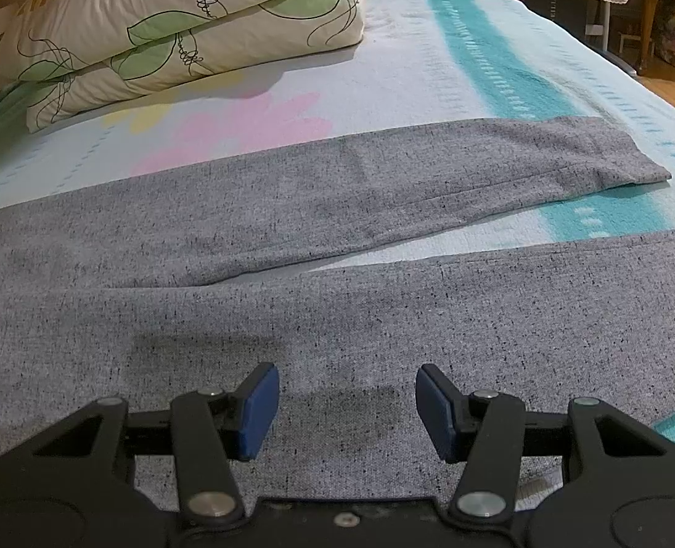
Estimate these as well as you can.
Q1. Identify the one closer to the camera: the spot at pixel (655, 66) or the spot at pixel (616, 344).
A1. spot at pixel (616, 344)

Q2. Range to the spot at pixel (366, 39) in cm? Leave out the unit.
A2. 72.3

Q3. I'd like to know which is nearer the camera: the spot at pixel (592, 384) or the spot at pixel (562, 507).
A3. spot at pixel (562, 507)

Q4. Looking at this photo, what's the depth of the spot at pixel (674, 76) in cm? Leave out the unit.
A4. 140.3

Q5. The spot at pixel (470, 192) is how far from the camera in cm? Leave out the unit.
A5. 35.6

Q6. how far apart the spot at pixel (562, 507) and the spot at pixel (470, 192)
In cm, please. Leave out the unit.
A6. 32.7

